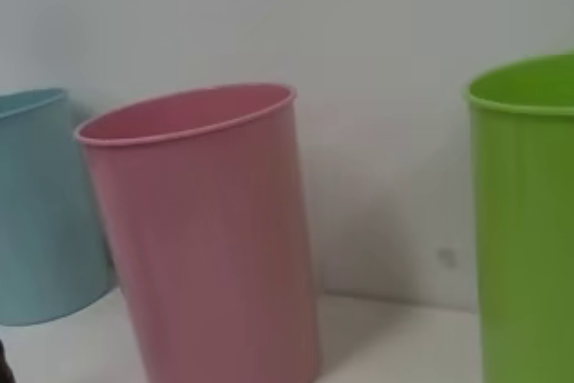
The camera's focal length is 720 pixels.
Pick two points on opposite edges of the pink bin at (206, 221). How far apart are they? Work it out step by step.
Real span ≈ 14.1 cm
Edges: (117, 265), (307, 241)
Apparent span = √((307 - 117)² + (265 - 241)²) = 192 px
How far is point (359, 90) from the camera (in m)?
0.600
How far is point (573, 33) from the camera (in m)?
0.488
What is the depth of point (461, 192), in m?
0.586
